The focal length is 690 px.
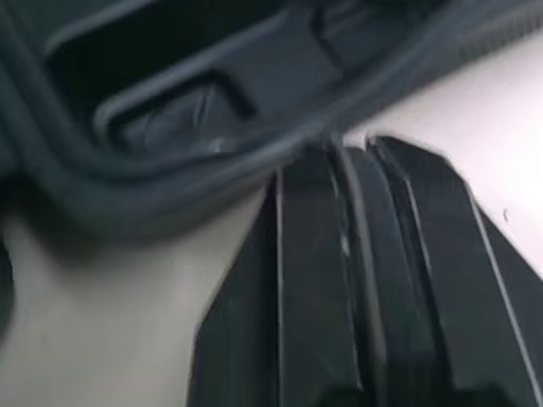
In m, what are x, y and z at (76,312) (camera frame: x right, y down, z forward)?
(-0.030, 0.017, 0.111)

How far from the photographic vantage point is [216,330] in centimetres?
6.4

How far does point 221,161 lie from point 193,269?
23mm

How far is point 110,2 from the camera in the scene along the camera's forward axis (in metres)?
0.108

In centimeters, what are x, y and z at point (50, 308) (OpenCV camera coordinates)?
(-3.4, 1.6, 11.1)

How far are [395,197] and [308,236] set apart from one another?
11 millimetres

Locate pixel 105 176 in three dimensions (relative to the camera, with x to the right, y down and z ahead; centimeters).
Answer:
(-2.3, -0.4, 9.6)

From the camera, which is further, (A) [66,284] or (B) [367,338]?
(A) [66,284]

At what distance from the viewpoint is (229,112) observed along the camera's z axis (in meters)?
0.110

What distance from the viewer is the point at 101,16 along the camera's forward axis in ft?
0.351

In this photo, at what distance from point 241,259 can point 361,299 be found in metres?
0.013

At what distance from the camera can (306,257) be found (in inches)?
2.63

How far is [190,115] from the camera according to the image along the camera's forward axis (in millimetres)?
110

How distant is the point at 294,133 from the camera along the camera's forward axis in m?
0.104

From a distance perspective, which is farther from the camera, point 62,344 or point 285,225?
point 62,344

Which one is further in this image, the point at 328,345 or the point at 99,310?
the point at 99,310

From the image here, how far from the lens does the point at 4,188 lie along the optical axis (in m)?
0.101

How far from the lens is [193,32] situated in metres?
0.114

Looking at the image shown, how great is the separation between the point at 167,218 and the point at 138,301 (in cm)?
2.1

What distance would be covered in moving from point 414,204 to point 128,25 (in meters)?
0.059

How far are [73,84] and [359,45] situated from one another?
0.157 feet
